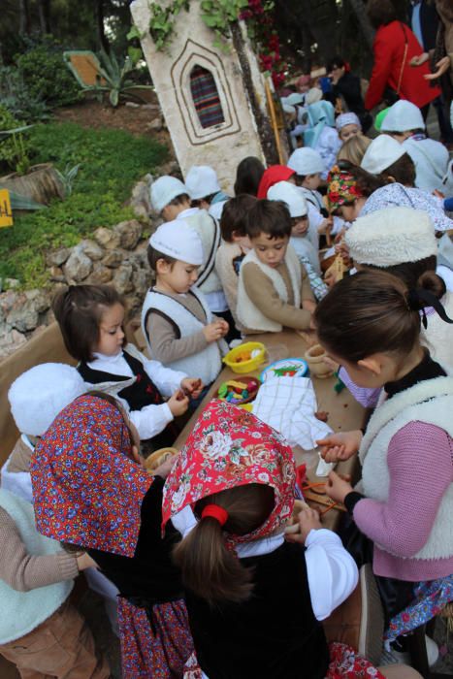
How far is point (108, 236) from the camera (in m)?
5.918
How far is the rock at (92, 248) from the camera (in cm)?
573.4
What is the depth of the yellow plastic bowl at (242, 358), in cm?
278.1
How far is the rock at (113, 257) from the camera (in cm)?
580.5
